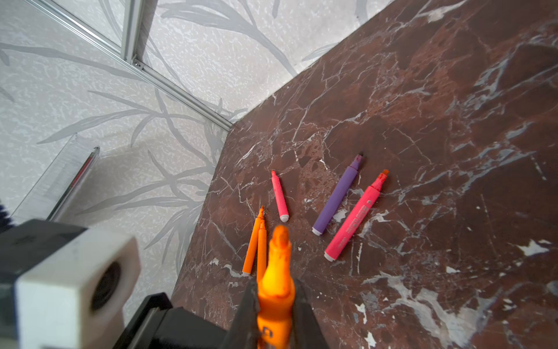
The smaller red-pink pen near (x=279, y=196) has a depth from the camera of 36 cm.
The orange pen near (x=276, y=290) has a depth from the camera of 7 cm.
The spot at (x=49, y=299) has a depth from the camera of 6 cm.
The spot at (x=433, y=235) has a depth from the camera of 18 cm.
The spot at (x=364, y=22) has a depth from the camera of 42 cm.
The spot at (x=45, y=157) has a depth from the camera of 52 cm.
